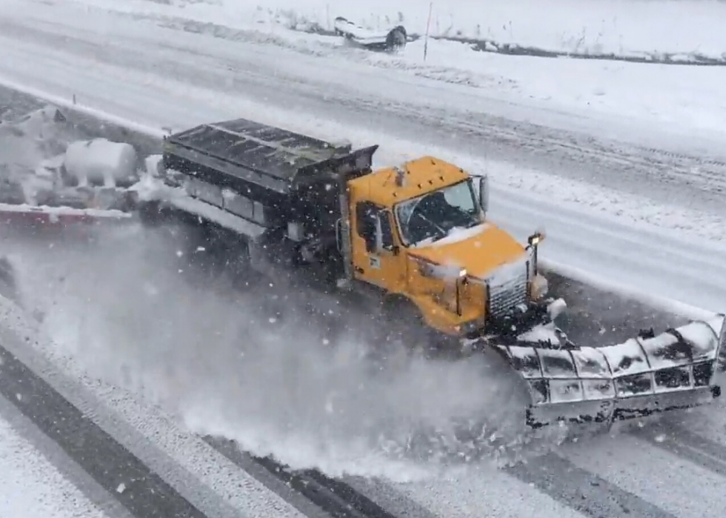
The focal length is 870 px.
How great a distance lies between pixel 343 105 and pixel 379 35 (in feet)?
17.4

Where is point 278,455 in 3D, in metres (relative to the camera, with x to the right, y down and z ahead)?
(-0.87, 2.02, 9.01)

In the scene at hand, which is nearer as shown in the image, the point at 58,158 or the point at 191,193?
the point at 191,193

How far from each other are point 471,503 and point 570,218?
8005 mm

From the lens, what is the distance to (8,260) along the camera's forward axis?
1372 centimetres

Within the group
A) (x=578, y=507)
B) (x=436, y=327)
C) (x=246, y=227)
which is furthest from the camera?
(x=246, y=227)

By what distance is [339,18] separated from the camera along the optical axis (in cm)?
2814

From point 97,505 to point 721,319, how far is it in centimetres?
688

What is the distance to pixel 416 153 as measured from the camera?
1827 cm

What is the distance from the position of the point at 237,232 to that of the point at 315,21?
19830 millimetres

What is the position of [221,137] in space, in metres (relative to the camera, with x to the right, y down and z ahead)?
(-2.10, -1.80, 12.95)

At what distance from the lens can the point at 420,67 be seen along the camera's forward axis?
2420 cm

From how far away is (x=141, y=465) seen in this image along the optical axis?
9.00 metres

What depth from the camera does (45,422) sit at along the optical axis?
9781 millimetres

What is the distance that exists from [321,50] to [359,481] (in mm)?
19776

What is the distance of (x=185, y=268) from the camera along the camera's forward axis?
1306cm

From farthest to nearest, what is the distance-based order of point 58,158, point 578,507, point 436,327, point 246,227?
point 58,158 > point 246,227 > point 436,327 > point 578,507

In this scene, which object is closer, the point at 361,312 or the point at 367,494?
the point at 367,494

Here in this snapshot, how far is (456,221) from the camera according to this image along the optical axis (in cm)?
1037

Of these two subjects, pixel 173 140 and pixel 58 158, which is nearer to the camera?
pixel 173 140

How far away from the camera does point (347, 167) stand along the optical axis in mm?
11477

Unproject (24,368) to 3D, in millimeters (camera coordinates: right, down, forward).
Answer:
(-4193, 1359, 10836)

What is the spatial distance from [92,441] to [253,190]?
4.04 meters
